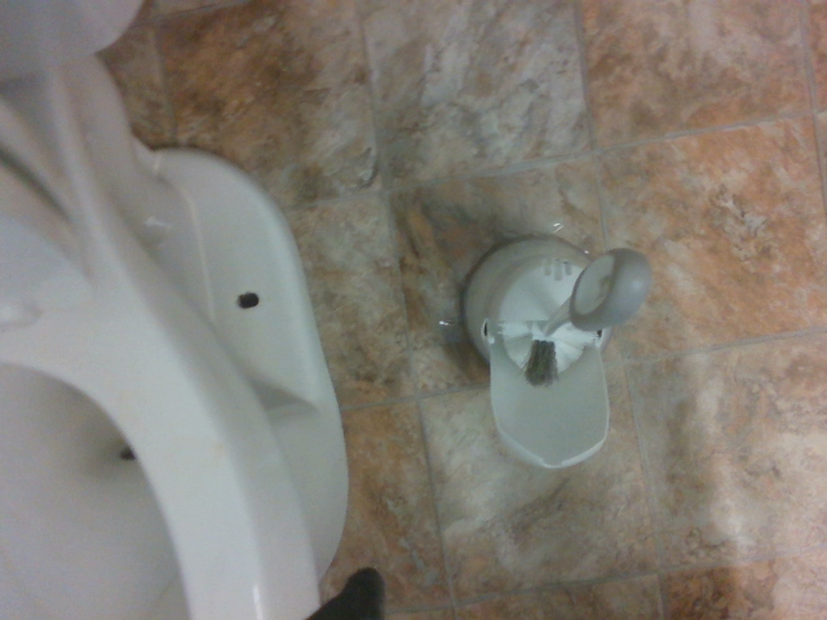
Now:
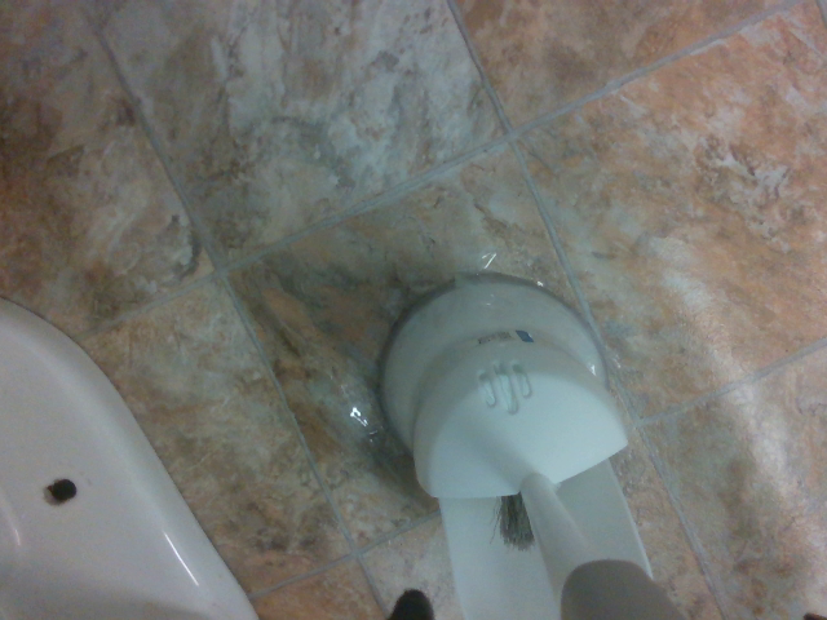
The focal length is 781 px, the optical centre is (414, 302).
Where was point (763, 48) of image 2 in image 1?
[770, 138]
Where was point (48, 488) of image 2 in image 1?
[240, 296]
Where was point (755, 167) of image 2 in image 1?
[745, 212]
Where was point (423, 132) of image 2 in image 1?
[539, 135]
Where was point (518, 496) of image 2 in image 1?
[542, 354]
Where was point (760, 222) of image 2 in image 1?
[739, 249]
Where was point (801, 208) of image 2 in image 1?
[769, 247]
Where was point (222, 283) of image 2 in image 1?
[385, 197]
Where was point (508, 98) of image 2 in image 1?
[598, 128]
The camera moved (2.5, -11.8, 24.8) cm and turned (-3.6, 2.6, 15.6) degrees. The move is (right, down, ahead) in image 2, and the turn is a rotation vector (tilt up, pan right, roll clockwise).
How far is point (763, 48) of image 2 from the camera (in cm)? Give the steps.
Same point in image 1: (770, 138)
Lens distortion: small
Without the rotation = (770, 138) rotated by (3.6, -2.6, -15.6) degrees = (671, 4)
Disparity in x = 671 − 763 = -92 px
Pixels from centre = 671 − 414 = 257 px
Depth = (focal length × move right − pixels from centre × move ahead) ÷ disparity = (781 × 2.5 − 257 × 24.8) ÷ (-92) = (1952.5 − 6373.6) ÷ (-92) = -4421.1 ÷ (-92) = 48.1 cm
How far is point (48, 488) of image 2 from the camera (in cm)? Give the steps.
Same point in image 1: (240, 296)
Lens distortion: small
Without the rotation = (240, 296) rotated by (3.6, -2.6, -15.6) degrees = (201, 300)
Disparity in y = 300 − 488 = -188 px
Pixels from centre = 300 − 302 = -2 px
Depth = (focal length × move down − pixels from centre × move ahead) ÷ disparity = (781 × (-11.8) − (-2) × 24.8) ÷ (-188) = (-9215.8 − (-49.6)) ÷ (-188) = -9166.2 ÷ (-188) = 48.8 cm
